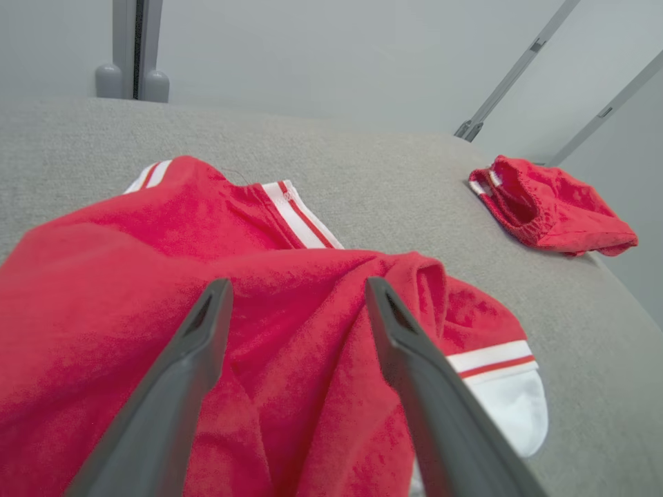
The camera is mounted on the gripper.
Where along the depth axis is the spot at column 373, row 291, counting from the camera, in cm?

Somewhere near 9.9 centimeters.

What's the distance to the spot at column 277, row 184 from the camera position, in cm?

It's 22.0 centimeters away.

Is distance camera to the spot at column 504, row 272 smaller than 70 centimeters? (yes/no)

Yes.

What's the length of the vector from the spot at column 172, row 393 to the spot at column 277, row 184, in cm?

The distance is about 16.9 centimeters.

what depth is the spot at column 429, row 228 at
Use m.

Close to 0.294 meters.

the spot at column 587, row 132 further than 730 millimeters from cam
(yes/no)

Yes.

